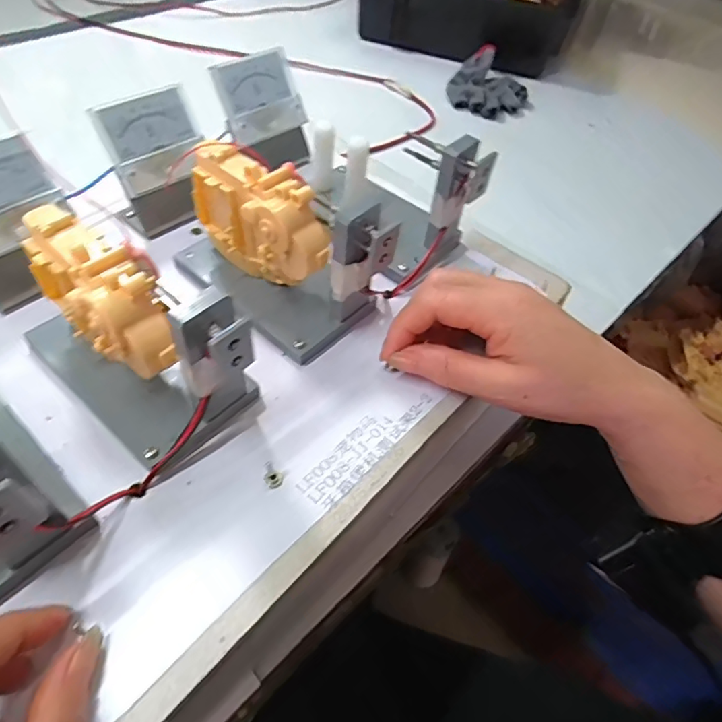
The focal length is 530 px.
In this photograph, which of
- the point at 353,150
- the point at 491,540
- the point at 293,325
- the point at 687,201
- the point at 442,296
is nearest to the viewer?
the point at 442,296

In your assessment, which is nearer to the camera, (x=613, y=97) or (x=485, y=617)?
(x=613, y=97)

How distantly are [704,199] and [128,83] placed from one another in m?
0.70

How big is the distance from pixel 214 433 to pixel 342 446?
68 mm

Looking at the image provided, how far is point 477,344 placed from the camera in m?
0.30

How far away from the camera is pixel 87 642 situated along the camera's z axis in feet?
0.67

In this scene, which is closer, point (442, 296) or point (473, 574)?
point (442, 296)

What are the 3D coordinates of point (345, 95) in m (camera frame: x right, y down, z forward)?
(-0.020, -0.338, 0.668)

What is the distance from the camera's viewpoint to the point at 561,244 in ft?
1.69

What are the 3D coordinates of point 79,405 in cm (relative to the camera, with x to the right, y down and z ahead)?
(-14.8, 2.4, 27.7)

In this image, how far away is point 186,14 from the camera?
75.5 cm

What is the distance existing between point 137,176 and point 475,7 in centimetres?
60.2

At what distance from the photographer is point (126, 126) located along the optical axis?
335mm

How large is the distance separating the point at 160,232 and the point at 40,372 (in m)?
0.13

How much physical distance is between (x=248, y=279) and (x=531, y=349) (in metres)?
0.18

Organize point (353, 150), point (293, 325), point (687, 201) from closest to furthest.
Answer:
point (293, 325), point (353, 150), point (687, 201)

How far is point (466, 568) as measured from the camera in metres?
1.02

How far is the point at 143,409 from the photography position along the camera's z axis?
0.28m

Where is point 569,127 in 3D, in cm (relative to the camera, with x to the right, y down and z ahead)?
(27.1, -30.4, 68.3)

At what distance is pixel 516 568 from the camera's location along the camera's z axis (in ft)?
2.63

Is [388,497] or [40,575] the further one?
[388,497]

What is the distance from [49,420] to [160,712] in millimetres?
151

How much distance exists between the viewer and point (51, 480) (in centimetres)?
25.1
